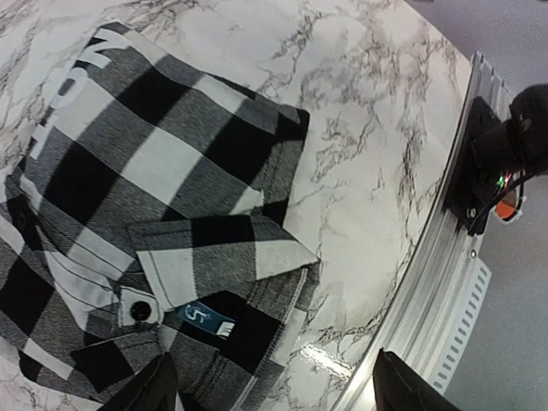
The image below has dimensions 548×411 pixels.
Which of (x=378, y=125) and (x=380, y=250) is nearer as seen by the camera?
(x=380, y=250)

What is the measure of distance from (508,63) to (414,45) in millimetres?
216

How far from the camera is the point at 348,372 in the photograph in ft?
0.76

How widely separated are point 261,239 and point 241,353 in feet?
0.24

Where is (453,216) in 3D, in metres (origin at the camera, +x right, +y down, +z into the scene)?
(0.194, 0.011, 0.300)

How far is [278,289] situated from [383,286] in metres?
0.12

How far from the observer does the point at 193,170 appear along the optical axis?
18.4 cm

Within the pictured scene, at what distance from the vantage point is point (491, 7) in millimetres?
315

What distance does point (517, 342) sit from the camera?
30.9 centimetres

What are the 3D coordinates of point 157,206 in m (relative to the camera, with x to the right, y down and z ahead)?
(-0.068, 0.001, 0.176)

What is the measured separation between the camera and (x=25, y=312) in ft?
0.47

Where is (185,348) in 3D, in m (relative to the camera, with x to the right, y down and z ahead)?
(-0.056, 0.090, 0.178)

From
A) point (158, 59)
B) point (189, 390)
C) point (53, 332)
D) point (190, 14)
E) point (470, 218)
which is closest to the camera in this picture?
point (53, 332)

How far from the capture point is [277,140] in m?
0.20

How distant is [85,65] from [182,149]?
9.5 cm

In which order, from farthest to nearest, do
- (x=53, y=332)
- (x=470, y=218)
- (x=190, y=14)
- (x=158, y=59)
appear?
(x=470, y=218)
(x=190, y=14)
(x=158, y=59)
(x=53, y=332)

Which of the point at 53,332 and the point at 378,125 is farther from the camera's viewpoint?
the point at 378,125

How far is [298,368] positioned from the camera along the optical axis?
0.725ft

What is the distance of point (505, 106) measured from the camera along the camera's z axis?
392mm

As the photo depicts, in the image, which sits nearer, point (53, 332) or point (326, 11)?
point (53, 332)

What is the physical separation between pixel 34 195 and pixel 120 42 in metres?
0.12

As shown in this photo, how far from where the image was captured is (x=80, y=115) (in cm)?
16.0

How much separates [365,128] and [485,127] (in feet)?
0.69
